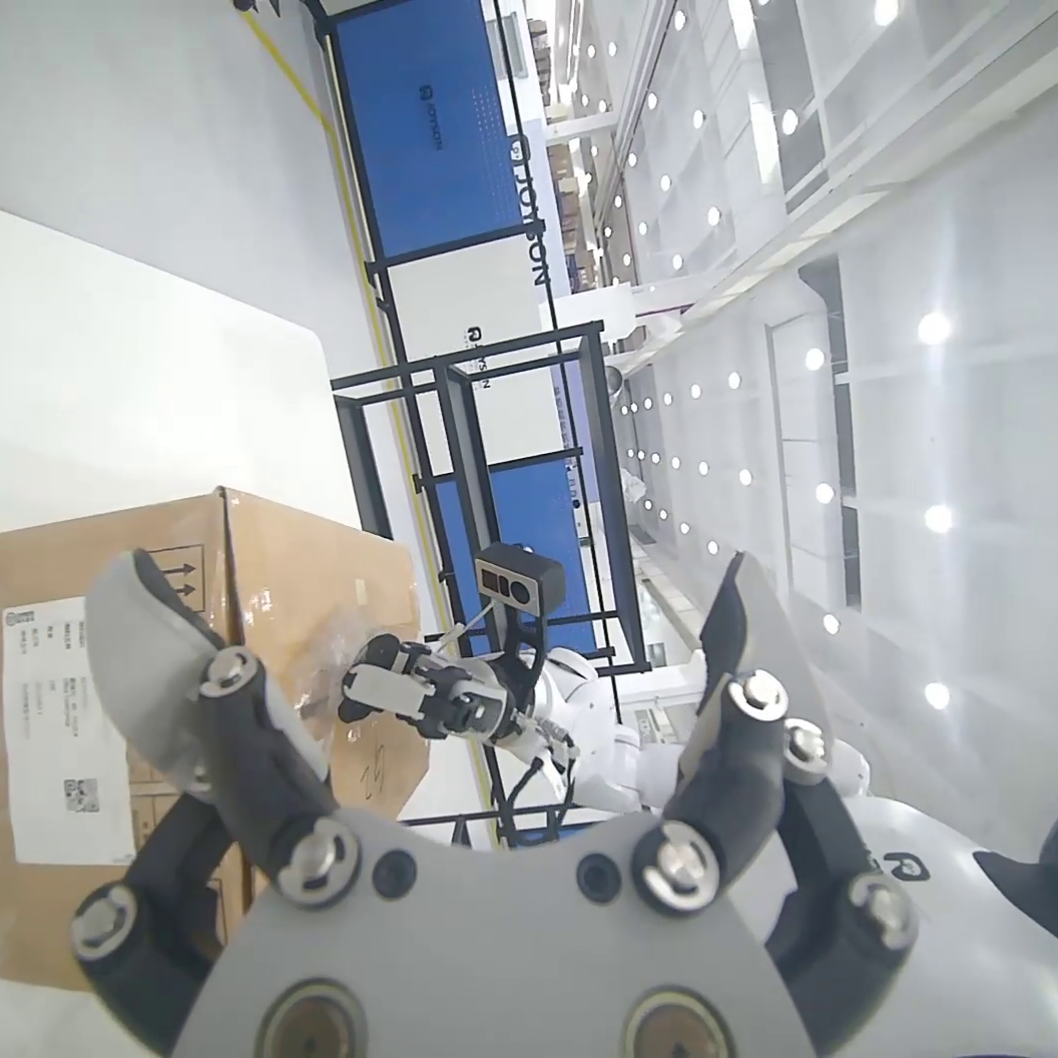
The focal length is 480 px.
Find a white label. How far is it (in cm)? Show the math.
Location: (69, 772)
Edges: (52, 601), (75, 865)
Span in pixels = sqrt((75 - 52)**2 + (865 - 601)**2) = 265 px
Real span ~ 13.0 cm
Depth = focal length * real span / span in pixels = 480 * 13.0 / 265 = 23.5 cm
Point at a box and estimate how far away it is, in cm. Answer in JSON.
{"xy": [274, 578], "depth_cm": 25.6}
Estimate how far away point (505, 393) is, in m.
3.125
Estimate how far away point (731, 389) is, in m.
5.699
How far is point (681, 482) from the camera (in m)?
6.718
